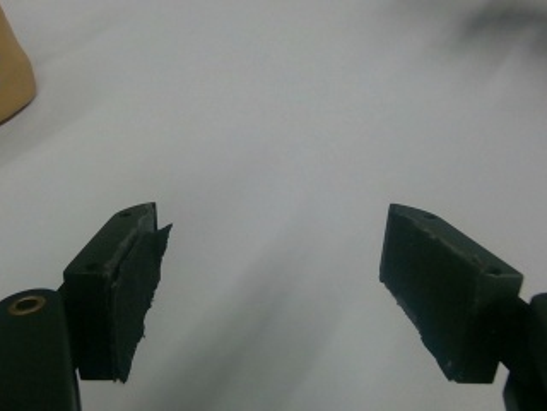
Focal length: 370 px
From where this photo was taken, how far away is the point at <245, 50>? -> 276 mm
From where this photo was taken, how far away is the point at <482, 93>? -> 297 mm
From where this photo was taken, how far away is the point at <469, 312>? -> 73 mm
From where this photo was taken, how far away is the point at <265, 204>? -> 205 mm
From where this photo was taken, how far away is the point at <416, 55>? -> 311 mm
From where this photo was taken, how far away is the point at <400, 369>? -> 170 mm
